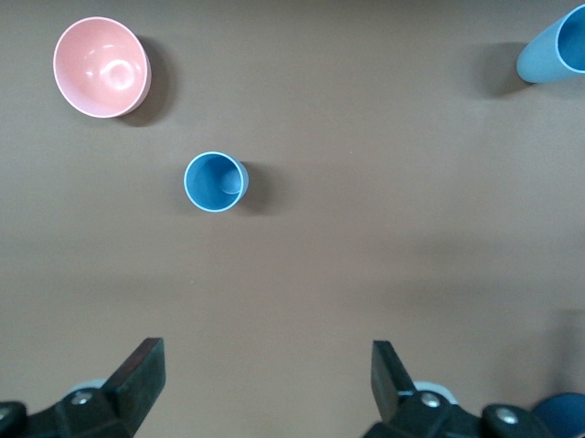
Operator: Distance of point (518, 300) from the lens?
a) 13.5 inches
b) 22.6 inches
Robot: b)
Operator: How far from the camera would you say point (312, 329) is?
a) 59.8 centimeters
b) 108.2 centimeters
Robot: a)
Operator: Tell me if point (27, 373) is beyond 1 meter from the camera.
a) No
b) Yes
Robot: a)
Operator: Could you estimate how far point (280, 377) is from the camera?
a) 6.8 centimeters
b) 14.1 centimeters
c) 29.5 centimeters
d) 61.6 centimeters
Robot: d)
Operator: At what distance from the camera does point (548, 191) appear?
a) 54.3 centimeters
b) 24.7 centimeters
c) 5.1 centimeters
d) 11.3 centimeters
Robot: a)
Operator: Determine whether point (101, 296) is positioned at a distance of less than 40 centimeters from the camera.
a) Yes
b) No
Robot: b)
